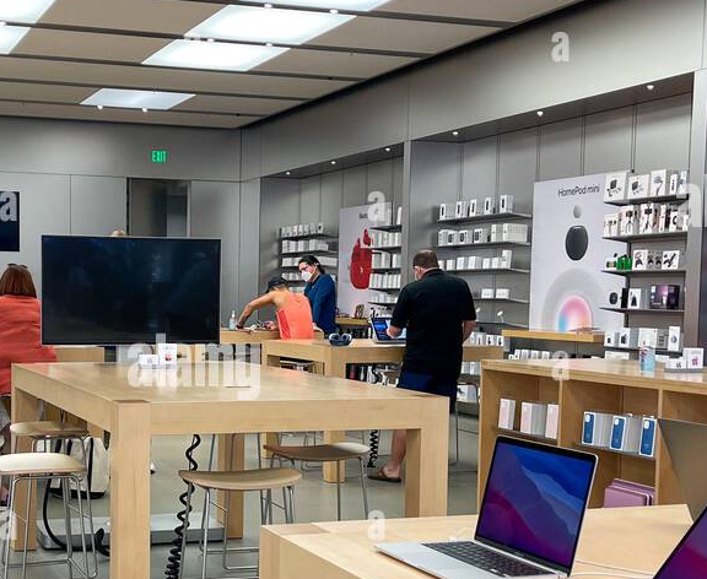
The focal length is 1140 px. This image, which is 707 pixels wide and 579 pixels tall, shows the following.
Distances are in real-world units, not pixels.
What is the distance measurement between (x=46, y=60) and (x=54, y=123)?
371cm

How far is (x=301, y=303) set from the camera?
9.31 meters

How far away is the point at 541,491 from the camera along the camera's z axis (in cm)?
204

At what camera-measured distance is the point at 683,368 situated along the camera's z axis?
6.40m

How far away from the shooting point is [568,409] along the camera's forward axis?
7.15 metres

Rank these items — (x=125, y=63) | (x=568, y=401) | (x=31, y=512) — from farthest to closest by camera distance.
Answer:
(x=125, y=63) > (x=568, y=401) > (x=31, y=512)

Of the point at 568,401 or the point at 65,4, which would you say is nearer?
the point at 568,401

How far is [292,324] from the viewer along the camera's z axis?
9224mm

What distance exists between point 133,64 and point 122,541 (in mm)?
8537

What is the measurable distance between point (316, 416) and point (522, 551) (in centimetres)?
202

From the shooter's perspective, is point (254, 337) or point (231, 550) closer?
point (231, 550)

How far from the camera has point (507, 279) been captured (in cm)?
1164

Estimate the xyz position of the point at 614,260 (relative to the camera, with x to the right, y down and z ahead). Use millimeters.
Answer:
(2141, -212, 10020)

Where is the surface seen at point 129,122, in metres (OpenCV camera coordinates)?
(-2.99, -2.22, 15.27)

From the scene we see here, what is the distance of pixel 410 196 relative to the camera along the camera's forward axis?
1214cm

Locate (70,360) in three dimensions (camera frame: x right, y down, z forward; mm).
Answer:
(-1815, 445, 7191)

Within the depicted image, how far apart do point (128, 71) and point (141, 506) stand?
8829mm

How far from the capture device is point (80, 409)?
14.0 ft

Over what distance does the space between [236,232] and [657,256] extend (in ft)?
24.7

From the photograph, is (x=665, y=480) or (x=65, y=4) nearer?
(x=665, y=480)

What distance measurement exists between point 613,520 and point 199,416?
1.80 metres

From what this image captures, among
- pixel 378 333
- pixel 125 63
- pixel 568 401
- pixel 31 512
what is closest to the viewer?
pixel 31 512

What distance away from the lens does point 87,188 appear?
15.1 m
